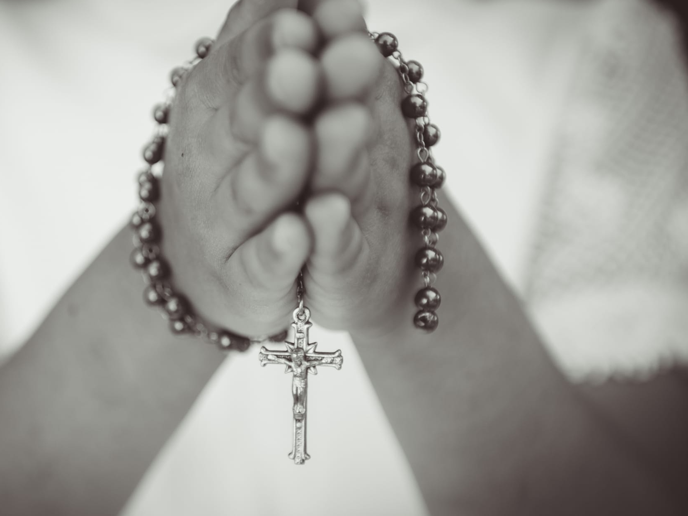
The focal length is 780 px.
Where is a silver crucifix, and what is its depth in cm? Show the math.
Location: (301, 367)
Edge pixels: (299, 463), (301, 299)
Apparent span = √((301 − 299)² + (463 − 299)²) = 164 px
True span ≈ 4.3 cm
Depth = focal length × true span ÷ apparent span = 780 × 4.3 ÷ 164 = 20.5 cm
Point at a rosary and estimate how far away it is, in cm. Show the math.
Location: (299, 347)
Edge pixels: (170, 328), (438, 139)
Apparent span = √((438 − 170)² + (328 − 139)²) = 328 px
True span ≈ 8.7 cm
Depth = focal length × true span ÷ apparent span = 780 × 8.7 ÷ 328 = 20.7 cm
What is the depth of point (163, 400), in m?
0.26
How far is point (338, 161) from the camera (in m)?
0.16
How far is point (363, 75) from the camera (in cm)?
15.5
